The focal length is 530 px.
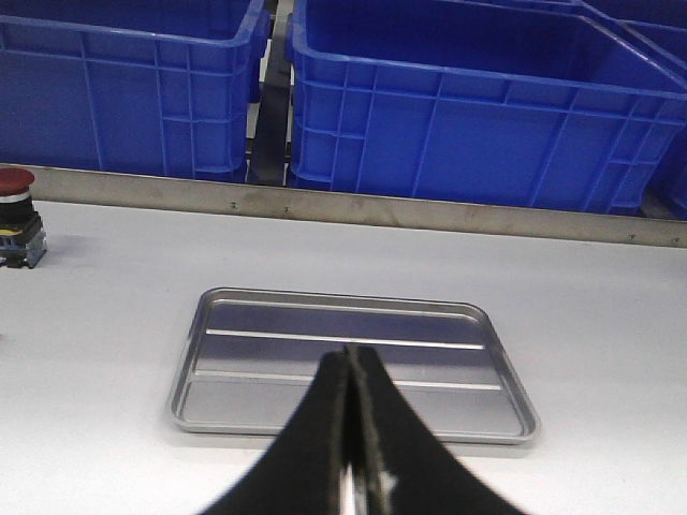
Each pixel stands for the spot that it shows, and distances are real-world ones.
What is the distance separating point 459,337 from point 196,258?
0.812ft

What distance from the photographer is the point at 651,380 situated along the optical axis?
412mm

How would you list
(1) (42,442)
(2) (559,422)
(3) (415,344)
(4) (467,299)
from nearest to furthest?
1. (1) (42,442)
2. (2) (559,422)
3. (3) (415,344)
4. (4) (467,299)

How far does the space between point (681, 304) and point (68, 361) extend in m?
0.54

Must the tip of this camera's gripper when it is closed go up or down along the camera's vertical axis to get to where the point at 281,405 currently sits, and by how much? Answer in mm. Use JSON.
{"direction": "down", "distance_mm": 71}

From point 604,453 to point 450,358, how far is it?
4.53 inches

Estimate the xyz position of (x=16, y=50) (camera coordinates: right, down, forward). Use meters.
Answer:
(-0.290, -0.174, 0.478)

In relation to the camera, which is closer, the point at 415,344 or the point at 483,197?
the point at 415,344

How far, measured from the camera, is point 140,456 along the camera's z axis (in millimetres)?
301

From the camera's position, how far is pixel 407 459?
73 mm

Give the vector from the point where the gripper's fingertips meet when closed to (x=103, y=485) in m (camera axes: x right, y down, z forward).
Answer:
(-0.128, 0.095, 0.166)

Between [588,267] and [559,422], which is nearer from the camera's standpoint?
[559,422]

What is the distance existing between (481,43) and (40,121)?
2.010ft

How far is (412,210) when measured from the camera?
1.944 ft

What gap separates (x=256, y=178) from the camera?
58.3cm

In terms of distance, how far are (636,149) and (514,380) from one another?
33.2cm

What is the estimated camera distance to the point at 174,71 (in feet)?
1.63

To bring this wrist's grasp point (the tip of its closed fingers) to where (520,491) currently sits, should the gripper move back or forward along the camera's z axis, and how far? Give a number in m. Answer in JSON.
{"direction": "forward", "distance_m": 0.192}

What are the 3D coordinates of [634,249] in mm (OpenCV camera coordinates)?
(340, 5, 616)

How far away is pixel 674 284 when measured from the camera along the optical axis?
0.55 meters

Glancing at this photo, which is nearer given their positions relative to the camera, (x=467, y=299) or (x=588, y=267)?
(x=467, y=299)

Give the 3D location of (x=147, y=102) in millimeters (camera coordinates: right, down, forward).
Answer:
(-186, -138, 515)

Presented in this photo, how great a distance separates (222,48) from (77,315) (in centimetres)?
26.2

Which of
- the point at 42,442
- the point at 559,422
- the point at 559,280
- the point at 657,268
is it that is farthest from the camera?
the point at 657,268

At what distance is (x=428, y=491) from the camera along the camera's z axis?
0.213 ft

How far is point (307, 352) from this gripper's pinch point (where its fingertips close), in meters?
0.28

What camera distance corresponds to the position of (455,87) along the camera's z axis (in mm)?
517
